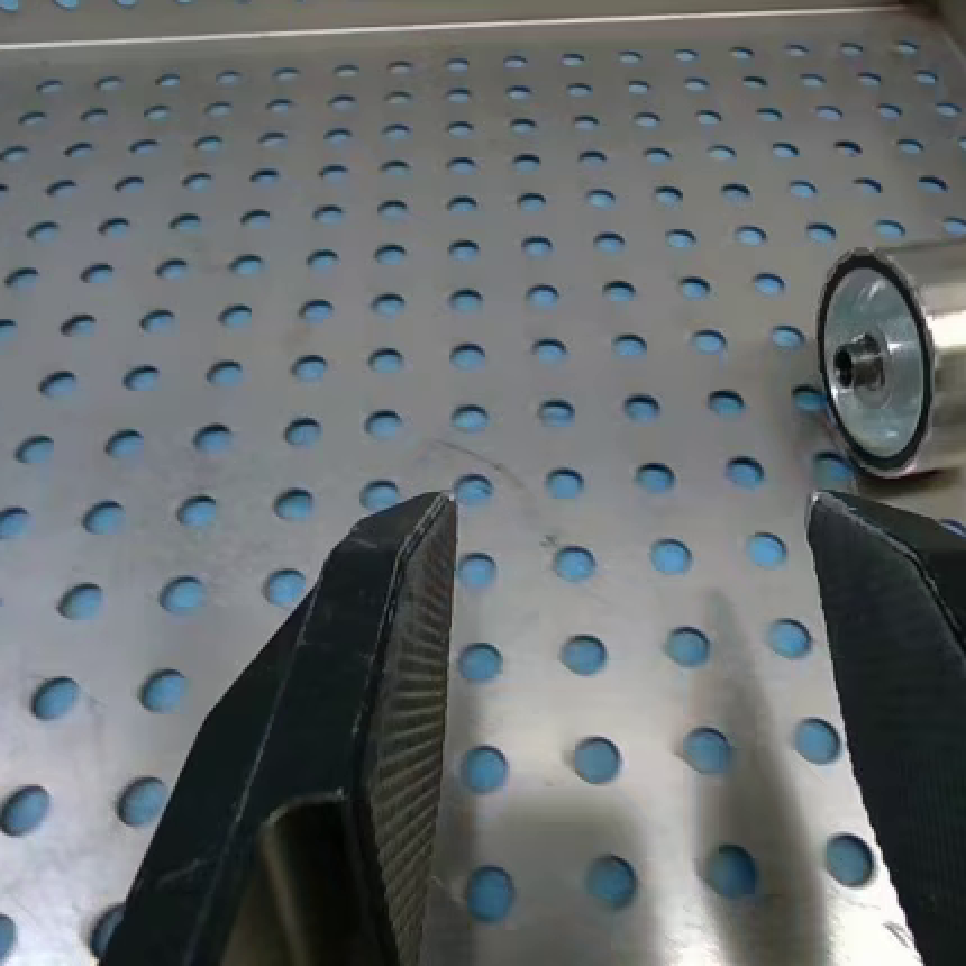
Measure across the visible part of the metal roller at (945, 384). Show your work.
True size ≈ 3.4 cm
Endpoints: (931, 243), (953, 464)
Size in pixels = √((953 - 931)² + (464 - 243)²) = 222 px
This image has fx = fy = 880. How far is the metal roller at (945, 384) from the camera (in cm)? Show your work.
Distance from the camera = focal length × true size / size in pixels = 880 × 3.4 / 222 = 13.5 cm
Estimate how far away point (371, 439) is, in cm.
15.5
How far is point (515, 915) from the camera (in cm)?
11.0
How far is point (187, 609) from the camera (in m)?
0.136
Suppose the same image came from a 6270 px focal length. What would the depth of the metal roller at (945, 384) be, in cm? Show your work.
Distance from the camera = focal length × true size / size in pixels = 6270 × 3.4 / 222 = 96.0 cm
